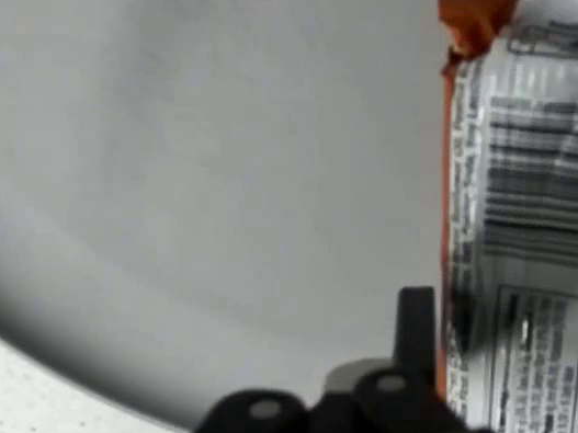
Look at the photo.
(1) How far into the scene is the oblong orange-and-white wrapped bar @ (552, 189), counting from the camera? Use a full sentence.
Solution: As far as I can tell, the oblong orange-and-white wrapped bar @ (552, 189) is 14.1 centimetres from the camera.
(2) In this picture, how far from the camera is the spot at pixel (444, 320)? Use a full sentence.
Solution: The z-distance from the camera to the spot at pixel (444, 320) is 16.8 centimetres.
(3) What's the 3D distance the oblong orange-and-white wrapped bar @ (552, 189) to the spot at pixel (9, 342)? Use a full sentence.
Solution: The actual distance between the oblong orange-and-white wrapped bar @ (552, 189) and the spot at pixel (9, 342) is close to 16.1 centimetres.
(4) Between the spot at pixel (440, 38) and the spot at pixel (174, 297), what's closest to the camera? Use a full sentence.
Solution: From the camera's viewpoint, the closer of the spot at pixel (440, 38) and the spot at pixel (174, 297) is the spot at pixel (440, 38).
